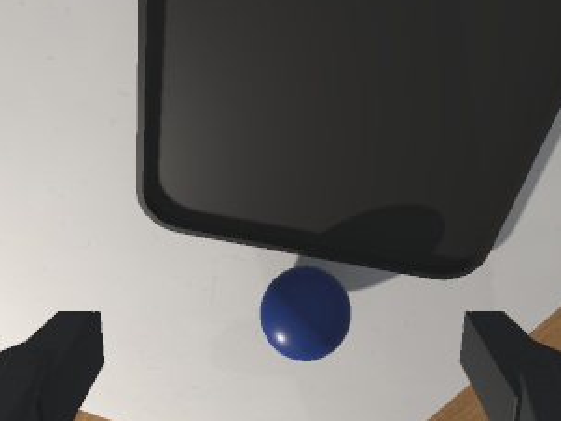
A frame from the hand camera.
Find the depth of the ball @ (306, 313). 368mm
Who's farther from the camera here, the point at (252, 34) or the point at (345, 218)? the point at (345, 218)
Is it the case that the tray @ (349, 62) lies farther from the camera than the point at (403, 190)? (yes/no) no
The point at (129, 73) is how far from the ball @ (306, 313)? 194mm
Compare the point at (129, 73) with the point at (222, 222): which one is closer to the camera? the point at (129, 73)
